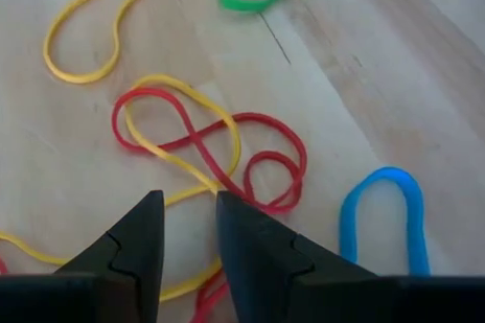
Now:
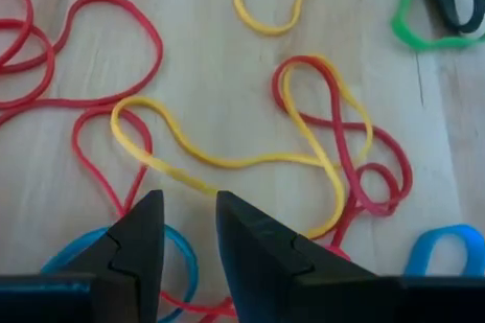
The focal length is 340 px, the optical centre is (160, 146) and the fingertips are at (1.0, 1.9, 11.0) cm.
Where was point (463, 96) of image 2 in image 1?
[327, 31]
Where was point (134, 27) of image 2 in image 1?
out of view
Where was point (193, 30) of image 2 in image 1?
[14, 119]
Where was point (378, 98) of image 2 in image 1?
[238, 81]
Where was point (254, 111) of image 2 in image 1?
[106, 165]
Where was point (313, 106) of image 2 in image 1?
[168, 129]
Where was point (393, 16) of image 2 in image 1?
out of view
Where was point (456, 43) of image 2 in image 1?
out of view
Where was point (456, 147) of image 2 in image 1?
[342, 88]
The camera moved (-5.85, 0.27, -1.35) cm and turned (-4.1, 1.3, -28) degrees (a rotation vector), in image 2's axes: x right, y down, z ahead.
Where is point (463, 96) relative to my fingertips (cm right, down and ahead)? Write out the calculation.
Match in image 1: (327, 31)
Lens distortion: small
Without the rotation = (327, 31) rotated by (4.1, -1.3, 28) degrees = (361, 97)
Parallax in x = 361 - 463 = -102 px
Pixels from centre = 361 - 160 = 201 px
Depth = (focal length · move right - pixels from centre · move ahead) / parallax = (340 · (-5.85) - 201 · (-1.35)) / (-102) = (-1989 - (-271.35)) / (-102) = -1717.65 / (-102) = 16.8 cm
Right of the camera ≈ 15.2 cm
Down from the camera ≈ -2.5 cm
Offset = (right, down, depth) - fingertips = (15.2, -2.5, 16.8) - (1.0, 1.9, 11.0) = (14.2, -4.4, 5.8) cm
Would closing now pinch that exact spot? no
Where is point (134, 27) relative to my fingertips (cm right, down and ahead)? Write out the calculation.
Match in image 1: out of view, so can't triangulate
Depth by eye ≈ 13.3 cm
Right of the camera = (x - centre x) · depth / focal length = (134 - 160) · 13.3 / 340 = -1.0 cm
Down from the camera = (y - centre y) · depth / focal length = (27 - 146) · 13.3 / 340 = -4.7 cm
Offset = (right, down, depth) - fingertips = (-1.0, -4.7, 13.3) - (1.0, 1.9, 11.0) = (-2.0, -6.6, 2.3) cm
Would closing now pinch that exact spot? no
